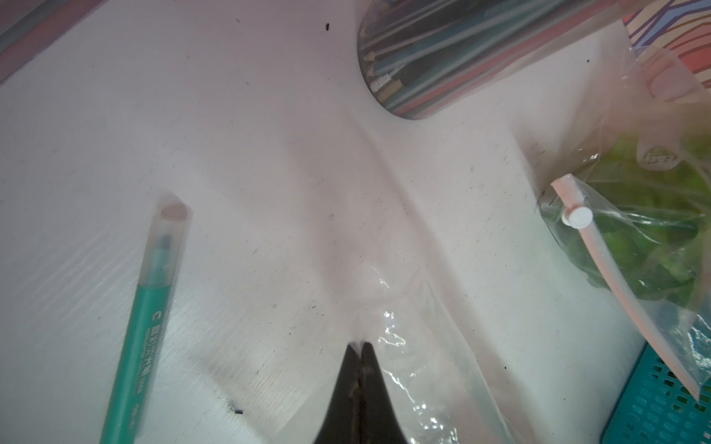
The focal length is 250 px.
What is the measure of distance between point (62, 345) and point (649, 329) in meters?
0.409

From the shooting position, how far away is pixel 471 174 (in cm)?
21.4

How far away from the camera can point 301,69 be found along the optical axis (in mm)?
162

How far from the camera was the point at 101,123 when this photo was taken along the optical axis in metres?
0.131

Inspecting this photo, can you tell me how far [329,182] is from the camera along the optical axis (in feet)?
0.569

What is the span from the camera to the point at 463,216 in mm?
214

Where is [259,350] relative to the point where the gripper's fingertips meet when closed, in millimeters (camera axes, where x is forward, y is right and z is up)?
(71, -65, -33)

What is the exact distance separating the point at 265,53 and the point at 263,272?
13.0 cm

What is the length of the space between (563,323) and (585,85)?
0.236m

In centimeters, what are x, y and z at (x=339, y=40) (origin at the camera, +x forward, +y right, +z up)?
(16.8, -1.2, 11.3)

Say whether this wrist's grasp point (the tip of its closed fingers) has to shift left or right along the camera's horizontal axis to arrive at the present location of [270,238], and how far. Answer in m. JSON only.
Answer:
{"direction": "left", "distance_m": 0.057}

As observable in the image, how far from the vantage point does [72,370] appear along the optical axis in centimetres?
13.4

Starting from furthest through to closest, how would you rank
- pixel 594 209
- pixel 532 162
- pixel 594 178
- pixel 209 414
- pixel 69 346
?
pixel 532 162
pixel 594 178
pixel 594 209
pixel 209 414
pixel 69 346

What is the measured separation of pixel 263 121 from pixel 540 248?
0.895 feet

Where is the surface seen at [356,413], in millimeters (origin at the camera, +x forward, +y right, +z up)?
(64, 0, -47)

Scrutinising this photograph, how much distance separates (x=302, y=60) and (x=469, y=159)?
0.148 metres

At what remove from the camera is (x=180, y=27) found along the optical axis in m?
0.140

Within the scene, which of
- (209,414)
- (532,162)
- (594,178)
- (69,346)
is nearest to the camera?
(69,346)

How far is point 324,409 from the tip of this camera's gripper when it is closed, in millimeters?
125

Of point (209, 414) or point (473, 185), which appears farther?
point (473, 185)

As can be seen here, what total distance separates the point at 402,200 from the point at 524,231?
13.7 centimetres

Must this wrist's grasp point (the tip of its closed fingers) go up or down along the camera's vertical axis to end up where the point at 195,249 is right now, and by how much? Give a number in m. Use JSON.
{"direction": "up", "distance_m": 0.033}

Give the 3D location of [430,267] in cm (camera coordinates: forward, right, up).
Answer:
(20.7, 6.1, -3.8)

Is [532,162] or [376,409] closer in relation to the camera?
[376,409]

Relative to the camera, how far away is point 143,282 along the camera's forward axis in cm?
13.4

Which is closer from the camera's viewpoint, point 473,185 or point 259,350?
point 259,350

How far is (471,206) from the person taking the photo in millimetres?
216
